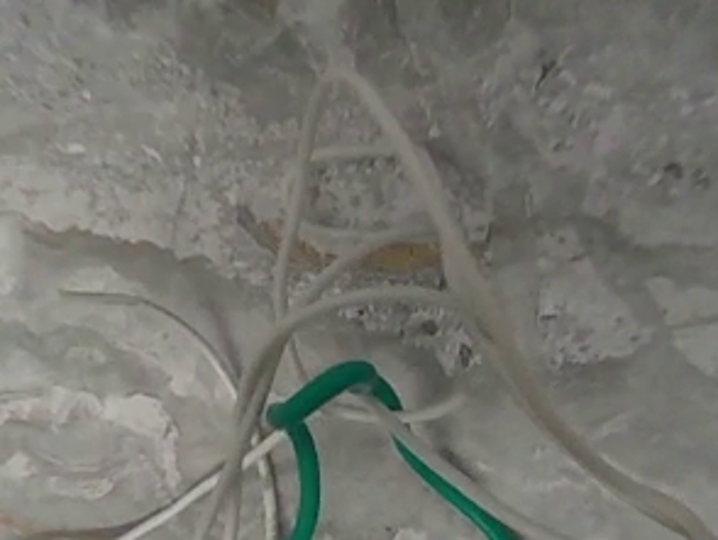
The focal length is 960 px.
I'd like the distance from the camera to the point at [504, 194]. About 14.1cm.
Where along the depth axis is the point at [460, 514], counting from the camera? About 14.5cm.
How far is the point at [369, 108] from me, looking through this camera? About 14.6cm.
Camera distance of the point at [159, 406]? About 15.9cm.
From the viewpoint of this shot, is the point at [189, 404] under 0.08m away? No.
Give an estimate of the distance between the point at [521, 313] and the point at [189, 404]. About 5.7cm.
